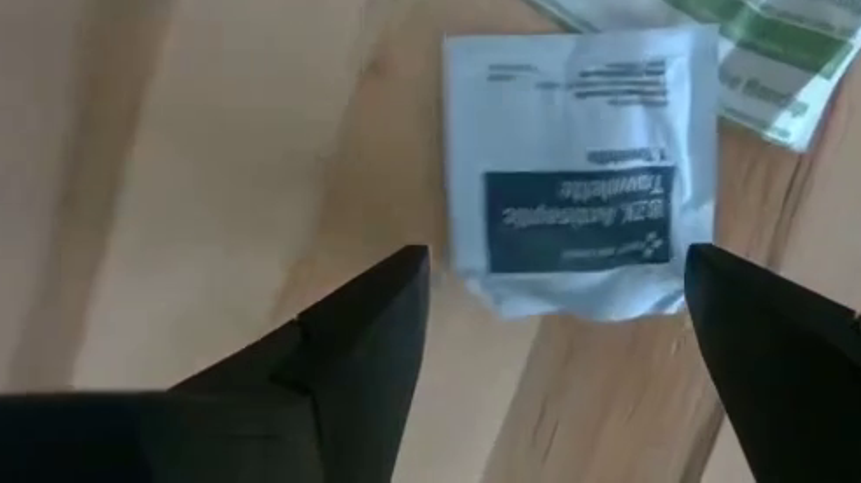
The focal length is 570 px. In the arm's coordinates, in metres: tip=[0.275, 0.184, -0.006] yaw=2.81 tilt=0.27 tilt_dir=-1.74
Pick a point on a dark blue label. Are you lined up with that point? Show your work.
Dark blue label: at (581, 186)
Where the gripper would land: (568, 263)
Gap right in the image ≈ 0.002 m
Gap up in the image ≈ 0.015 m
Image right, in the arm's axes = (cos(yaw), sin(yaw)) = (cos(2.81), sin(2.81)) = (-0.946, 0.326)
Image up, in the arm's axes = (-sin(yaw), cos(yaw)) = (-0.326, -0.946)
Move = gap right × image right + gap up × image up = 0.002 × (-0.946, 0.326) + 0.015 × (-0.326, -0.946) = (-0.007, -0.014) m
Goal = tip + move = (0.275, 0.184) + (-0.007, -0.014) = (0.268, 0.170) m
Distance to move = √((-0.007)² + (-0.014)²) = 0.016 m
Lined up (within 0.02 m)? 0.016 < 0.02, so yes
